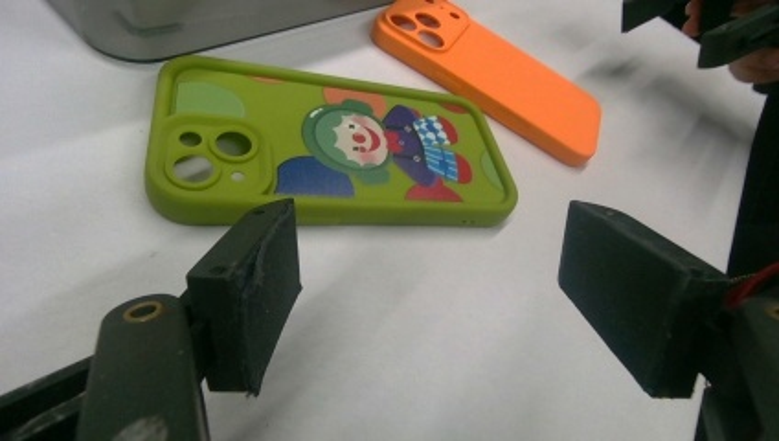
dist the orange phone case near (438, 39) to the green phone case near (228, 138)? roughly 0.150 meters
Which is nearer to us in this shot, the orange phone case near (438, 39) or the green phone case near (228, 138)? the green phone case
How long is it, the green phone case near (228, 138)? roughly 0.150 meters
